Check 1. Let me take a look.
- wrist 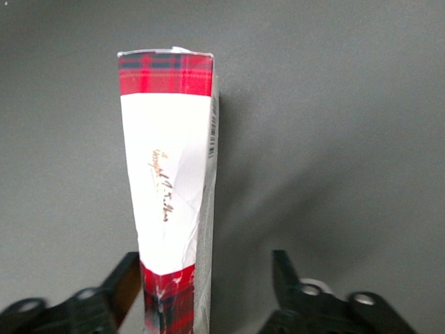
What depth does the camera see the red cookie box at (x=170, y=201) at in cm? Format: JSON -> {"result_cm": 11.0}
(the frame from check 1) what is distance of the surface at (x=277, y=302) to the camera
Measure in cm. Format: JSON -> {"result_cm": 23.0}
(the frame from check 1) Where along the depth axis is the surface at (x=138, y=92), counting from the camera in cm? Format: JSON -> {"result_cm": 11.1}
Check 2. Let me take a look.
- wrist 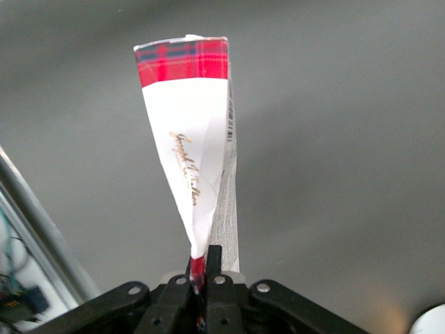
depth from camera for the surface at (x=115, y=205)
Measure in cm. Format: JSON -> {"result_cm": 55.1}
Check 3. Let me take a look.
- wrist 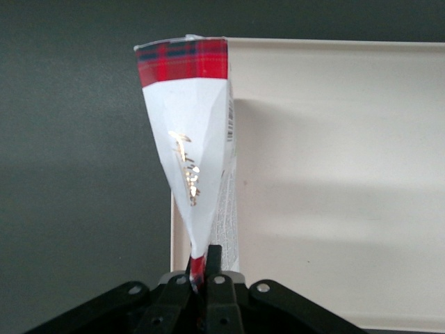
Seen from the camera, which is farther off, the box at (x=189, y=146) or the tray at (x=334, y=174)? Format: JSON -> {"result": "tray"}
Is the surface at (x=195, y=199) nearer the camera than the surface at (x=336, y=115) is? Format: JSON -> {"result": true}
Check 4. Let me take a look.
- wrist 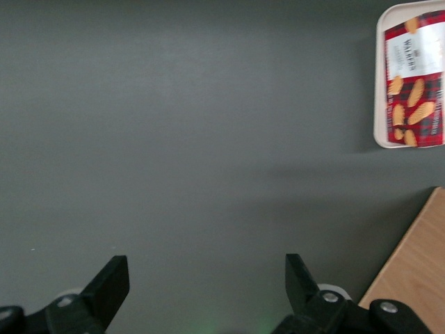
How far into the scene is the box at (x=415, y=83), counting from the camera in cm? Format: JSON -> {"result_cm": 45.3}
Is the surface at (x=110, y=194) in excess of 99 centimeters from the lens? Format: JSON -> {"result": false}
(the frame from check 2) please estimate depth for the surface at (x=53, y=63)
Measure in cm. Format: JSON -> {"result_cm": 48.7}
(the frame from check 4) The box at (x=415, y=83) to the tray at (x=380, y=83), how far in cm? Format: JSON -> {"result_cm": 8.4}
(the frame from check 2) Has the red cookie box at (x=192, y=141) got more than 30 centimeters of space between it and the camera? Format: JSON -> {"result": false}
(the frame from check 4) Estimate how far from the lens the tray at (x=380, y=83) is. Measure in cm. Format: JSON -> {"result_cm": 53.2}
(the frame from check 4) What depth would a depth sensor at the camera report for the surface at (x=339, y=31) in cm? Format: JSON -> {"result_cm": 51.7}
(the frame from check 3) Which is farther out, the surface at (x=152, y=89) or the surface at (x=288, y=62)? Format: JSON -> {"result": "surface at (x=288, y=62)"}
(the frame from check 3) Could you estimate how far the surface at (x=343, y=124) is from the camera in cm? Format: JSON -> {"result_cm": 25.7}
